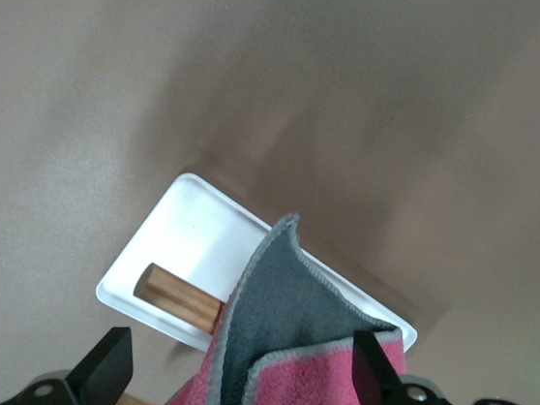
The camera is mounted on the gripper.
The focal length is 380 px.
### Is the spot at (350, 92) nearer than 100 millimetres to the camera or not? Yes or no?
no

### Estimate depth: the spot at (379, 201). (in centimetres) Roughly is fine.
28 centimetres

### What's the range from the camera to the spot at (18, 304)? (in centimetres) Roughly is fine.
24 centimetres

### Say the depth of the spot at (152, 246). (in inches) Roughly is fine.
10 inches

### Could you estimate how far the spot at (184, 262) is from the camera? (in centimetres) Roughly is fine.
25 centimetres

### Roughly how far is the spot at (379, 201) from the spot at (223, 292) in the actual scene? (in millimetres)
132 millimetres

